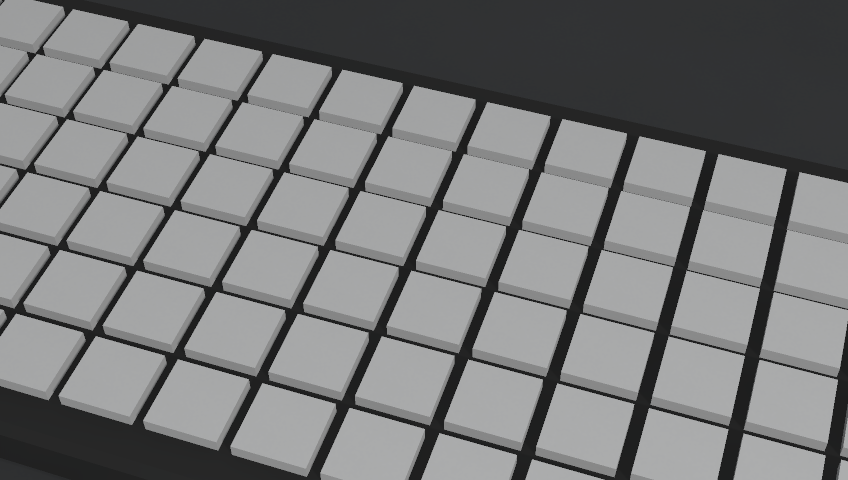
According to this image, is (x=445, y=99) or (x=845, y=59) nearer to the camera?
(x=445, y=99)

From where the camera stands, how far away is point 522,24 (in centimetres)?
37.5

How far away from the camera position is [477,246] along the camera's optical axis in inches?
11.74

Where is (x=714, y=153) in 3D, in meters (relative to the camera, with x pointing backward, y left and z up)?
(-0.321, -0.069, 0.021)

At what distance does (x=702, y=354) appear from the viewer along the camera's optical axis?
0.278 meters

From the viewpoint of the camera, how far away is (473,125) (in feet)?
1.077

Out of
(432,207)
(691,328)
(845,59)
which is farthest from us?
(845,59)

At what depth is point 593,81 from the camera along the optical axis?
0.359 meters

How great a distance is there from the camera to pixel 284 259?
29.6 centimetres

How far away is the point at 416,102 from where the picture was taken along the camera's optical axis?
0.329m

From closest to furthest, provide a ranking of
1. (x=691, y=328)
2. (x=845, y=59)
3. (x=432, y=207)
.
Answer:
(x=691, y=328) → (x=432, y=207) → (x=845, y=59)

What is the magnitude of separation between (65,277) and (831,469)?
16.5 centimetres

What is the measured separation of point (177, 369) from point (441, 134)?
0.088 meters

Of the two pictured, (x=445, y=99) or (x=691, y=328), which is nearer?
(x=691, y=328)

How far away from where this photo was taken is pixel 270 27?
0.375 metres

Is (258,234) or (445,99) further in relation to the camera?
(445,99)

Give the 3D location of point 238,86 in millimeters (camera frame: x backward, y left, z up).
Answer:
(-334, 46, 38)

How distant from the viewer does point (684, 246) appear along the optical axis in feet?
0.990

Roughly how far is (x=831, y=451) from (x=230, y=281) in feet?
0.425

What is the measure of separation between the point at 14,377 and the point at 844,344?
173mm

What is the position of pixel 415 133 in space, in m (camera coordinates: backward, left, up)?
(-0.322, 0.002, 0.026)

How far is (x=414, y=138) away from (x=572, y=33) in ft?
0.241
